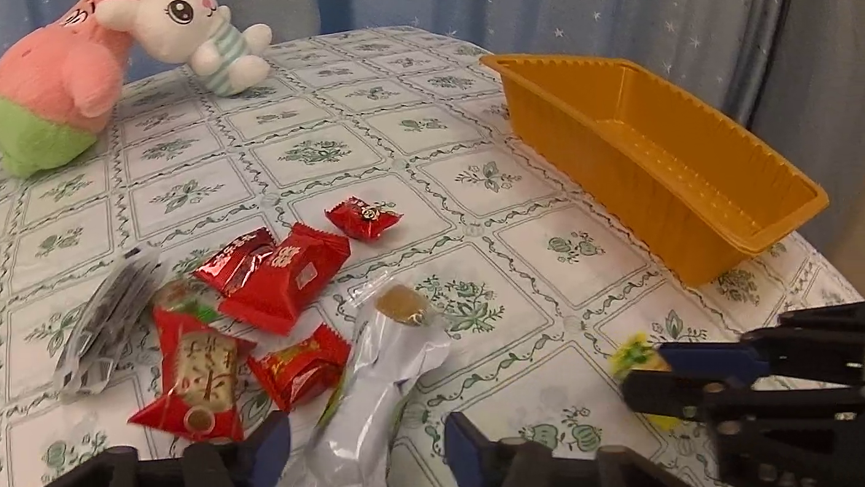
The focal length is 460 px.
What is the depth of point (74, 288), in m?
0.241
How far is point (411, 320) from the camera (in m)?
0.214
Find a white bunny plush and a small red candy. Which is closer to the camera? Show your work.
White bunny plush: at (197, 37), depth ≈ 36.4 cm
Small red candy: at (364, 217), depth ≈ 25.8 cm
Compare the depths: 25.8 < 36.4
Answer: small red candy
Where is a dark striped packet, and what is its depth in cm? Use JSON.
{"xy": [108, 320], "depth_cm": 19.1}
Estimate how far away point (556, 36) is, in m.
0.739
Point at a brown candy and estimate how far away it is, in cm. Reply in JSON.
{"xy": [401, 302], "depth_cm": 22.1}
